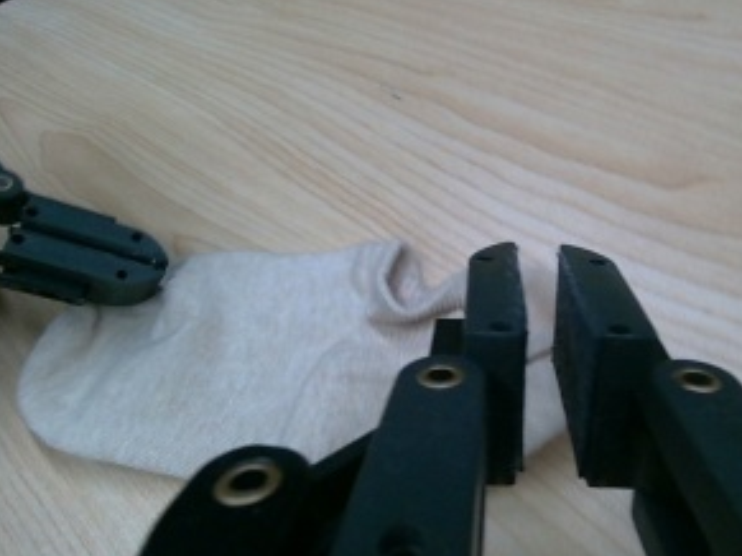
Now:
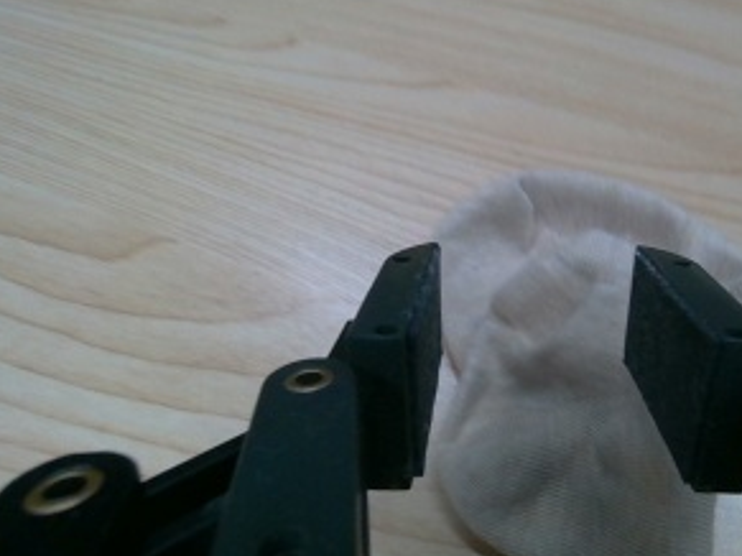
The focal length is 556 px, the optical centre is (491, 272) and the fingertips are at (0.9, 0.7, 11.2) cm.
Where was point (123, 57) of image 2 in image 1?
[629, 42]
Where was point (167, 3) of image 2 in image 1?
[651, 3]
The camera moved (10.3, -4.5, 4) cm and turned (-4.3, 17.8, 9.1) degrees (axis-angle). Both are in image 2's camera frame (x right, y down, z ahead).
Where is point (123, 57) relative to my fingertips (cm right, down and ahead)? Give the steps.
Same point in image 1: (629, 42)
Lens distortion: small
Corrected for the turn = (629, 42) rotated by (4.3, -17.8, -9.1) degrees = (414, -10)
Shift in x = 414 - 123 = 291 px
Pixels from centre = 414 - 491 = -77 px
Depth = (focal length * move right - pixels from centre * move ahead) / shift = (556 * 10.3 - (-77) * 4) / 291 = (5726.8 - (-308)) / 291 = 6034.8 / 291 = 20.7 cm
Right of the camera = (x - centre x) * depth / focal length = (123 - 491) * 20.7 / 556 = -13.7 cm
Down from the camera = (y - centre y) * depth / focal length = (57 - 272) * 20.7 / 556 = -8.0 cm
From the fingertips = (right, down, depth) - fingertips = (-13.7, -8.0, 20.7) - (0.9, 0.7, 11.2) = (-14.6, -8.7, 9.5) cm
If I closed now, would that point be between the fingertips? no
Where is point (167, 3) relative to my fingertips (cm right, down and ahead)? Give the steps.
Same point in image 1: (651, 3)
Lens distortion: small
Corrected for the turn = (651, 3) rotated by (4.3, -17.8, -9.1) degrees = (430, -51)
Shift in x = 430 - 167 = 263 px
Pixels from centre = 430 - 491 = -61 px
Depth = (focal length * move right - pixels from centre * move ahead) / shift = (556 * 10.3 - (-61) * 4) / 263 = (5726.8 - (-244)) / 263 = 5970.8 / 263 = 22.7 cm
Right of the camera ≈ -13.4 cm
Down from the camera ≈ -11.1 cm
From the fingertips = (right, down, depth) - fingertips = (-13.4, -11.1, 22.7) - (0.9, 0.7, 11.2) = (-14.3, -11.8, 11.5) cm
If I closed now, would that point be between the fingertips? no
